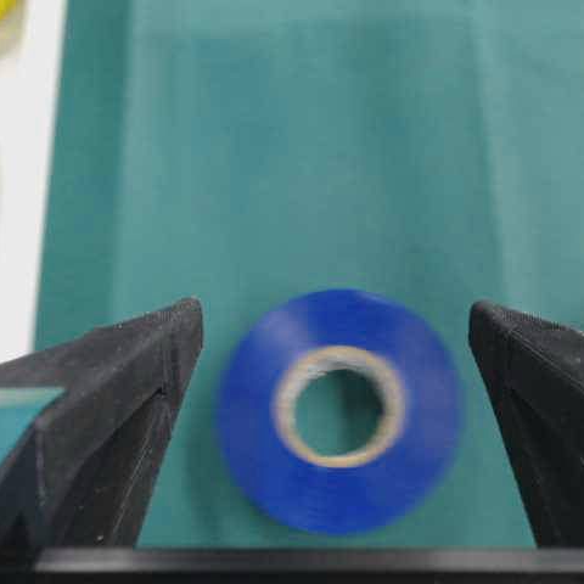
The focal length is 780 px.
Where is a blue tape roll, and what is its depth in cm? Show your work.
Pixel: (331, 329)
Opposite edges: (251, 497), (425, 324)
Apparent size = √((425 - 251)² + (497 - 324)²) = 245 px
True size ≈ 7.5 cm
Depth = focal length · true size / apparent size = 780 · 7.5 / 245 = 23.9 cm
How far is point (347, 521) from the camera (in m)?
0.22
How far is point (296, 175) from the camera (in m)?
0.28
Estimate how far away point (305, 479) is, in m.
0.23
